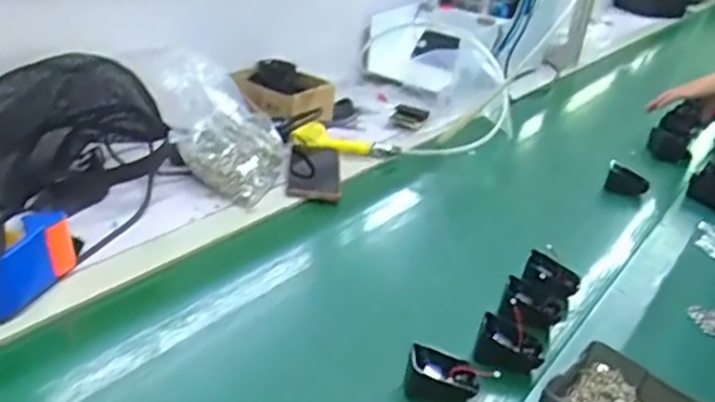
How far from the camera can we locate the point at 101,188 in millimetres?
900

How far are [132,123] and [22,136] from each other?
0.136m

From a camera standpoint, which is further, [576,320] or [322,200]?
[322,200]

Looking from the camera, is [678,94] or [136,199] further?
[678,94]

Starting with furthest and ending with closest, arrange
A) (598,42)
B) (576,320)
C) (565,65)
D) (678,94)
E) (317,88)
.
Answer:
1. (598,42)
2. (565,65)
3. (678,94)
4. (317,88)
5. (576,320)

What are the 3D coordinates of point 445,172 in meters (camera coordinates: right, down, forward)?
(0.148, -0.049, 1.179)

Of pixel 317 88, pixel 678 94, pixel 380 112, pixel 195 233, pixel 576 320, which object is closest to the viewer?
pixel 576 320

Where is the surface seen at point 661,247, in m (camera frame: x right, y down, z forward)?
(0.431, 0.066, 0.995)

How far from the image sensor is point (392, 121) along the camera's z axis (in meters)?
1.321

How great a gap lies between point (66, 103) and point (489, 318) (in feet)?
1.999

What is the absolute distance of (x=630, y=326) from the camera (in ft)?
2.795

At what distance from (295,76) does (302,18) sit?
0.874ft

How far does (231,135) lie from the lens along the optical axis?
3.164ft

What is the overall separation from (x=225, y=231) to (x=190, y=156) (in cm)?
14.7

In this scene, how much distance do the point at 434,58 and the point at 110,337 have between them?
1.035 meters

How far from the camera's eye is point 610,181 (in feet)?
3.842

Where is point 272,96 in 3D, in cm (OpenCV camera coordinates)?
(-13.9, -17.1, 113.1)

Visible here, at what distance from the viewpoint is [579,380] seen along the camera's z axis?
0.650m

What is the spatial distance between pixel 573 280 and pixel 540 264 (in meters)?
0.052

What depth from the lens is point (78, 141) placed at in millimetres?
943

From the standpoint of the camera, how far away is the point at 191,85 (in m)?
0.929

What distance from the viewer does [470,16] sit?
172.5cm

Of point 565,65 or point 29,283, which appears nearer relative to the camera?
point 29,283
